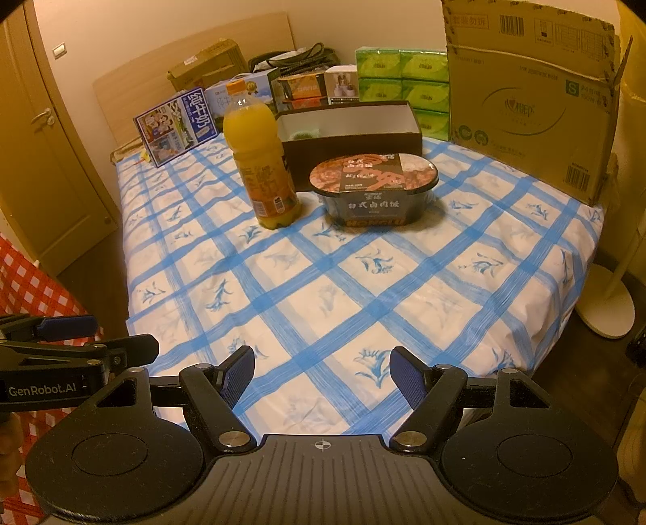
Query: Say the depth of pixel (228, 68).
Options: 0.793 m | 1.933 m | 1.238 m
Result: 1.238 m
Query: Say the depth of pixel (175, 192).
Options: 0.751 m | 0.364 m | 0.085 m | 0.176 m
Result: 0.751 m
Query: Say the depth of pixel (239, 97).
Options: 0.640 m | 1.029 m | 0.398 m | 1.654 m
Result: 0.398 m
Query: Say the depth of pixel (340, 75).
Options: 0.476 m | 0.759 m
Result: 0.759 m
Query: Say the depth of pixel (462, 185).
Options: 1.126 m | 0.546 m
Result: 0.546 m
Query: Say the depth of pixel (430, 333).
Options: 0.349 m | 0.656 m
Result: 0.349 m
